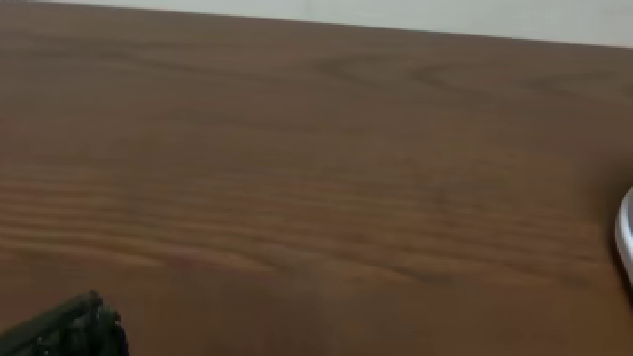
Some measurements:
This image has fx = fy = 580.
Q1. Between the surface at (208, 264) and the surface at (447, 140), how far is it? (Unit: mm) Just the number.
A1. 193

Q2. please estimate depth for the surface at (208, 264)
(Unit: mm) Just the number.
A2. 324

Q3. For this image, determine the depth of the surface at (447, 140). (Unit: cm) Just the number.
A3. 41.5

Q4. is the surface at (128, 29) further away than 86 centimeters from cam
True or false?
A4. False

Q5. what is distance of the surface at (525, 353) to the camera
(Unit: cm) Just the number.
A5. 27.2

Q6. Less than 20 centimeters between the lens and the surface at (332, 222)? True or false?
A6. False

